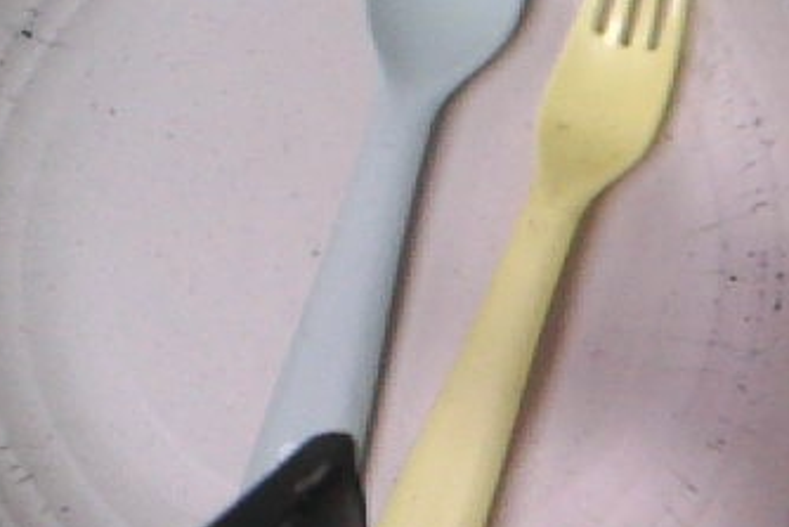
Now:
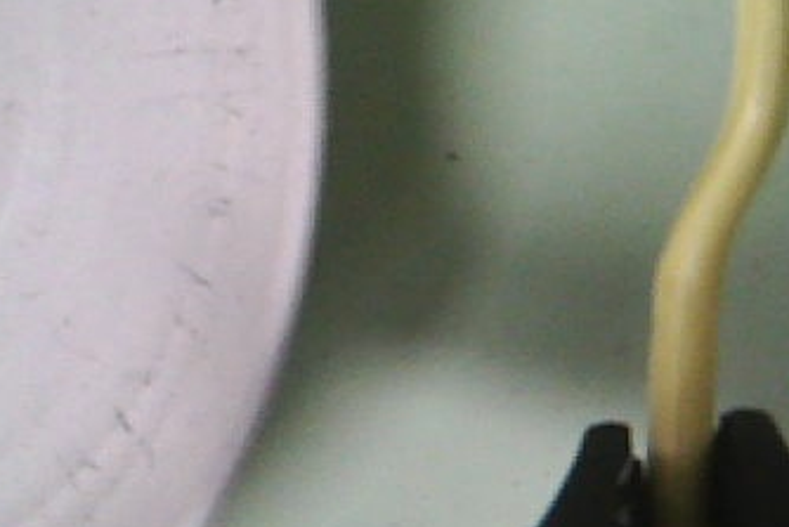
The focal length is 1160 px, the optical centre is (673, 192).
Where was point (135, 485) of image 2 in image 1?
out of view
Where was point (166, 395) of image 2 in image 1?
out of view
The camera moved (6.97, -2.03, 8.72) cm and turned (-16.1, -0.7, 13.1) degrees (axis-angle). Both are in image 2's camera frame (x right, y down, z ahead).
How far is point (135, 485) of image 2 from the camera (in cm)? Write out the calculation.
In image 1: out of view, so can't triangulate
Depth ≈ 14.0 cm
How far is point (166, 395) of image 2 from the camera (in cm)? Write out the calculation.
In image 1: out of view, so can't triangulate
Depth ≈ 14.3 cm
